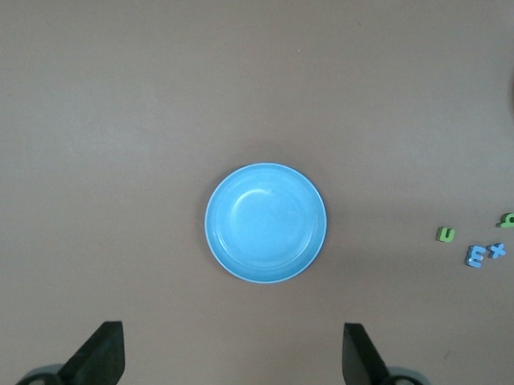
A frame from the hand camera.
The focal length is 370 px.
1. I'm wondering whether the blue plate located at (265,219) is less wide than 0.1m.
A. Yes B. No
B
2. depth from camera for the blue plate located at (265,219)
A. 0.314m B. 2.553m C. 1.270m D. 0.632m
D
